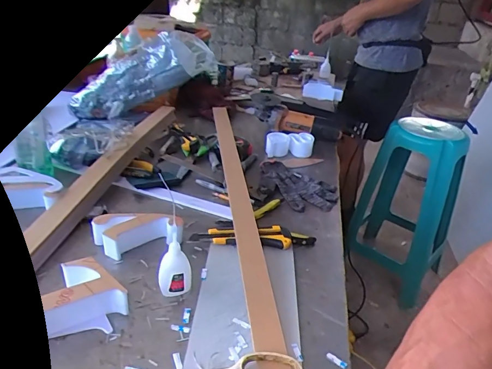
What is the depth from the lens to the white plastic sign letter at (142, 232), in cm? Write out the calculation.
Edges: (93, 237), (182, 236)
Actual size across the view ≈ 14.4 cm
Apparent size = √((182 - 93)² + (237 - 236)²) = 89 px
Focal length ≈ 380 px
Distance from the camera = focal length × actual size / apparent size = 380 × 14.4 / 89 = 61.5 cm
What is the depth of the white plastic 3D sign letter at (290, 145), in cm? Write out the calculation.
Edges: (265, 145), (313, 145)
Actual size across the view ≈ 12.5 cm
Apparent size = 313 - 265 = 48 px
Distance from the camera = focal length × actual size / apparent size = 380 × 12.5 / 48 = 99.0 cm
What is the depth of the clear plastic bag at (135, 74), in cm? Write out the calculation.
Edges: (69, 106), (214, 54)
Actual size across the view ≈ 42.0 cm
Apparent size = √((214 - 69)² + (106 - 54)²) = 154 px
Distance from the camera = focal length × actual size / apparent size = 380 × 42.0 / 154 = 103.6 cm
